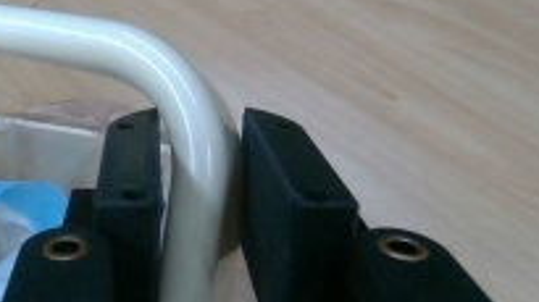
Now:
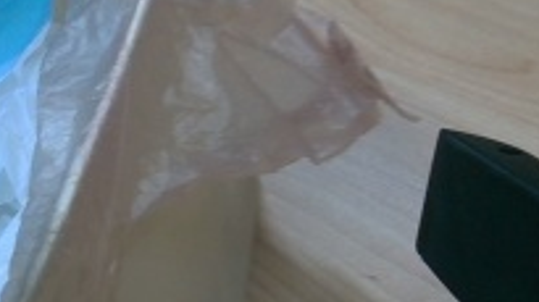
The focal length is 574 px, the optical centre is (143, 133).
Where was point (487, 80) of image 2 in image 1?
hidden
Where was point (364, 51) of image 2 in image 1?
hidden
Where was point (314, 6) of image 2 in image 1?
hidden
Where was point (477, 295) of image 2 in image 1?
on the gripper
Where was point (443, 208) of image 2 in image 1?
on the gripper
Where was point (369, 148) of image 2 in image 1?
out of view
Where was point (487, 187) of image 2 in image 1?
on the gripper
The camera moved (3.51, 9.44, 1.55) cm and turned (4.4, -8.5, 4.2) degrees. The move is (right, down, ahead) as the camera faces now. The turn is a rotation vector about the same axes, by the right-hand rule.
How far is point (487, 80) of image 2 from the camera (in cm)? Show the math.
Same point in image 1: hidden, so can't triangulate
Estimated depth ≈ 23.7 cm
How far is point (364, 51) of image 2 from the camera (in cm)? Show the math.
Same point in image 1: hidden, so can't triangulate
Estimated depth ≈ 26.7 cm
